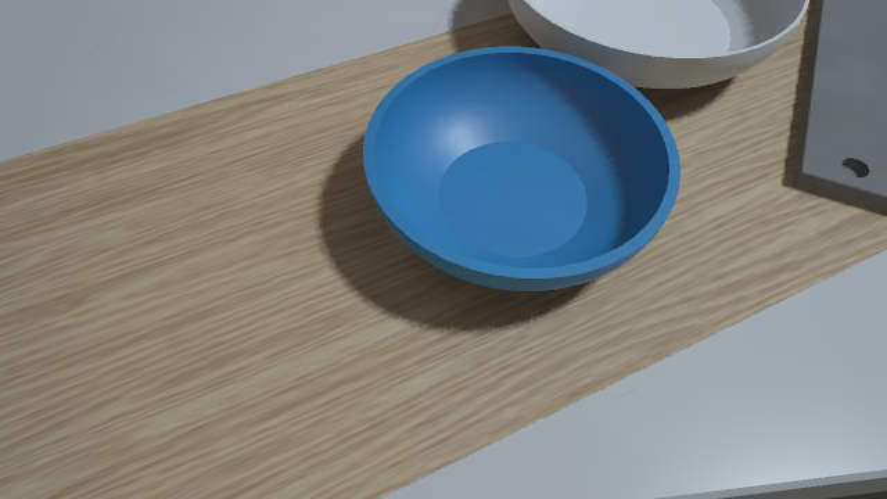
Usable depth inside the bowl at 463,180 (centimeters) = 2.9
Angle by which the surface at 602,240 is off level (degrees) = 35
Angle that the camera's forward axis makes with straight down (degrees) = 35
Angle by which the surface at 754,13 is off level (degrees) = 40
